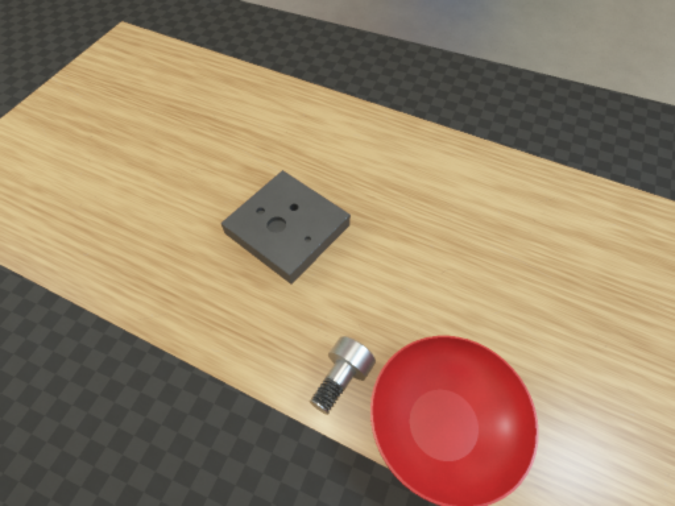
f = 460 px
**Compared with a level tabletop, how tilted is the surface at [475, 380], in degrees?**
35

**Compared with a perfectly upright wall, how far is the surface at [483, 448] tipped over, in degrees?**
62

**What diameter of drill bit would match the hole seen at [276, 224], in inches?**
0.6

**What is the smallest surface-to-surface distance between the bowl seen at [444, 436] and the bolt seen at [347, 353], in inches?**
0.4

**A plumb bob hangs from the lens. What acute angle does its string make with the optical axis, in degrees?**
31

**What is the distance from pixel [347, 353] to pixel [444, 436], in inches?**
3.3

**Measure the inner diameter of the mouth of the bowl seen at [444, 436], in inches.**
3.9

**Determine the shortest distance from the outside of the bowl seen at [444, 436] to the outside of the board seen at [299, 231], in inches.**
4.0

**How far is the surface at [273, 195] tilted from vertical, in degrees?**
90

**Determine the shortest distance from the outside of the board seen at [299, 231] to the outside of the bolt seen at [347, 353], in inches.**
2.5

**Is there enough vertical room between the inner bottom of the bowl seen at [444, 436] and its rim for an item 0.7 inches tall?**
Yes.

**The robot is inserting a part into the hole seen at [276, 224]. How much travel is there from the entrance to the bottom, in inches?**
0.2

